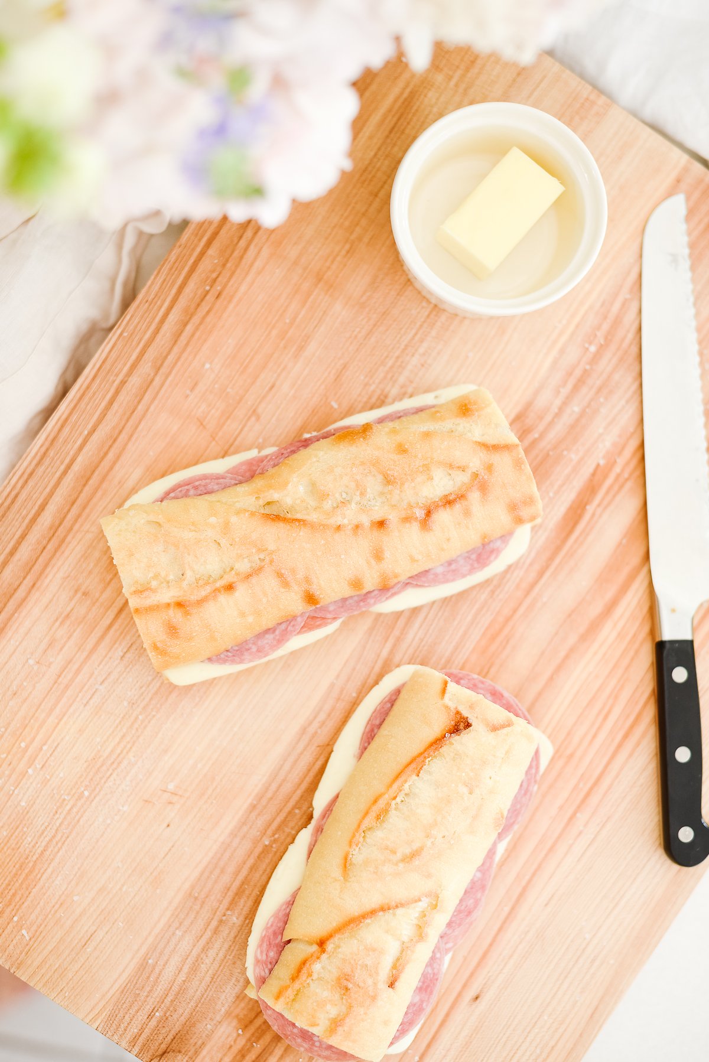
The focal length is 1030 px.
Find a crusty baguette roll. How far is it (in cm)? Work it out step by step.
Location: (321, 525)
Opposite edges: (130, 599), (522, 452)
Size in the image = √((522 - 130)² + (599 - 452)²) = 419 px
Real size ≈ 16.7 cm
Distance = focal length × real size / size in the image = 1030 × 16.7 / 419 = 41.1 cm
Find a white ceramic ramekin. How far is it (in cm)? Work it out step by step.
Location: (508, 133)
Opposite edges: (433, 300), (557, 120)
Size in the image = √((557 - 433)² + (300 - 120)²) = 219 px
Real size ≈ 8.7 cm
Distance = focal length × real size / size in the image = 1030 × 8.7 / 219 = 40.9 cm
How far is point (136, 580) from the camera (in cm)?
40.4
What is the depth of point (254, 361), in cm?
44.3
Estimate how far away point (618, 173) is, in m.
0.446
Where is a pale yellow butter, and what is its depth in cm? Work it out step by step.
Location: (498, 212)
Opposite edges: (457, 258), (540, 166)
Size in the image = √((540 - 457)² + (258 - 166)²) = 124 px
Real size ≈ 4.9 cm
Distance = focal length × real size / size in the image = 1030 × 4.9 / 124 = 40.7 cm
